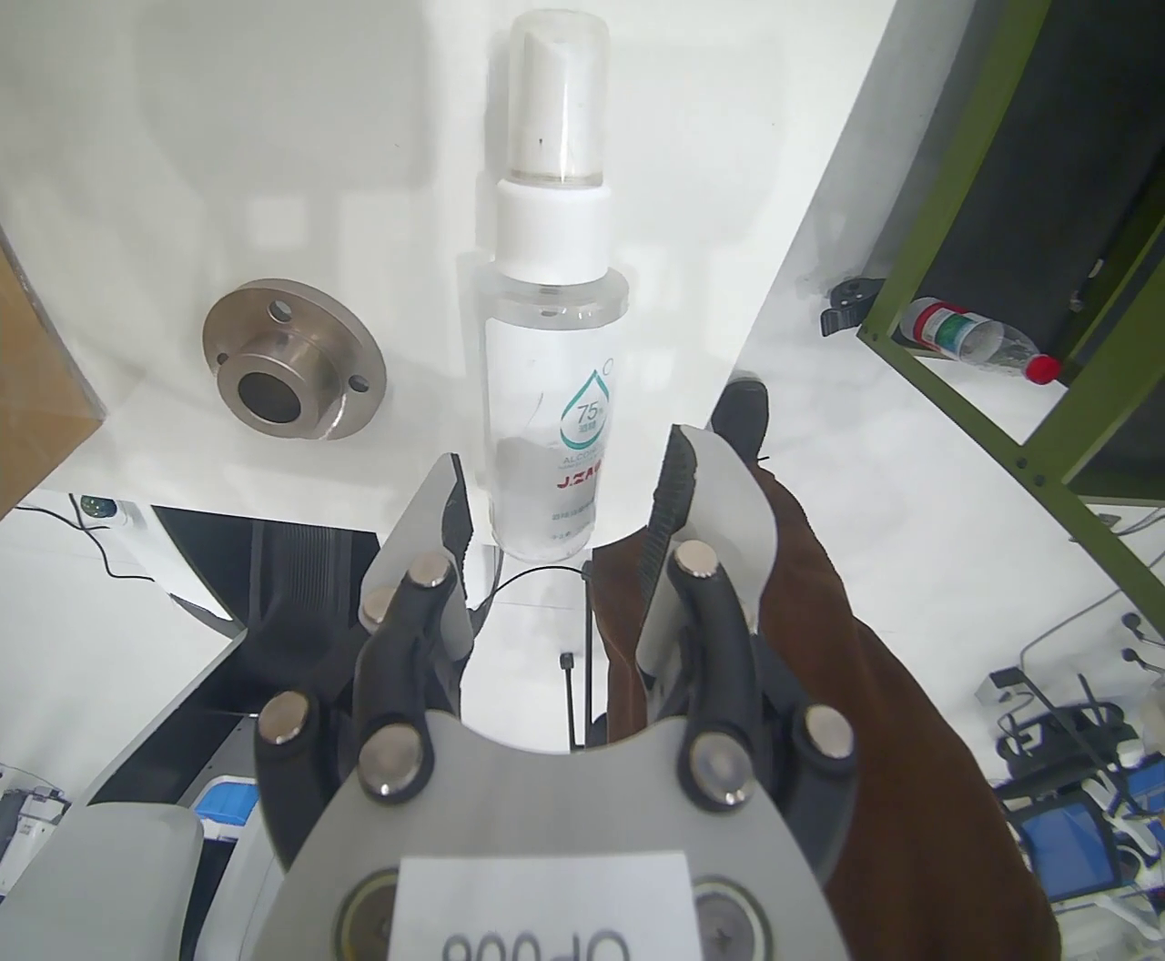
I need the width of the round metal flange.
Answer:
About 57 millimetres across.
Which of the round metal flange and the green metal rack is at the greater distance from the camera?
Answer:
That's the green metal rack.
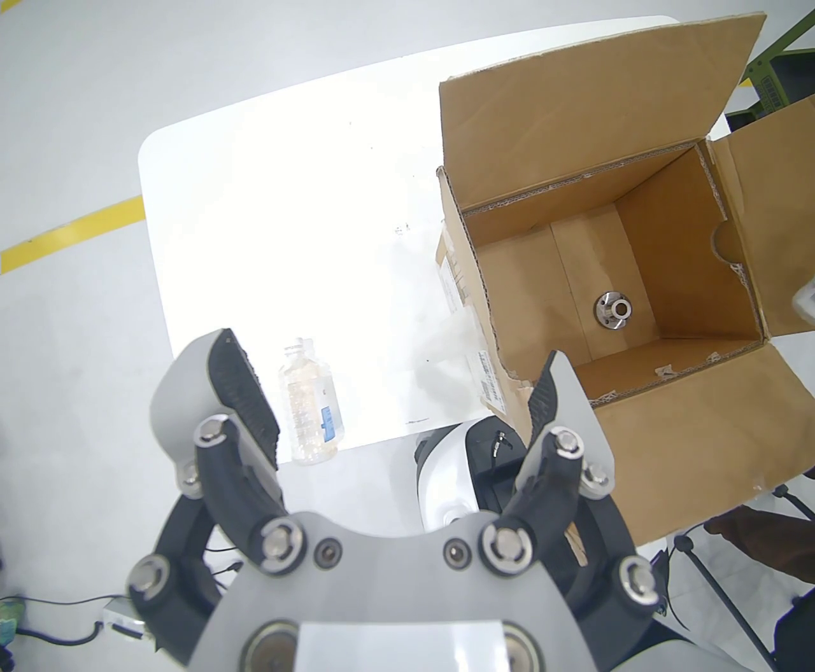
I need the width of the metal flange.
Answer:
About 50 millimetres across.
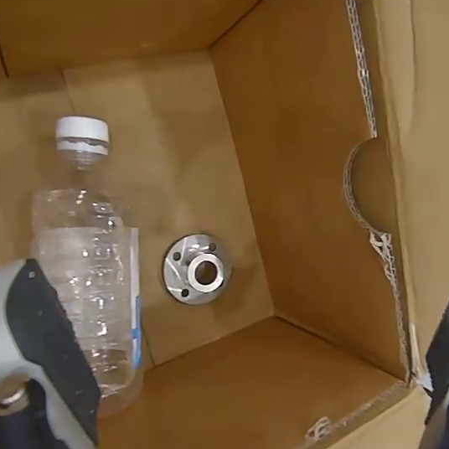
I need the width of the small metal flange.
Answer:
About 51 millimetres across.
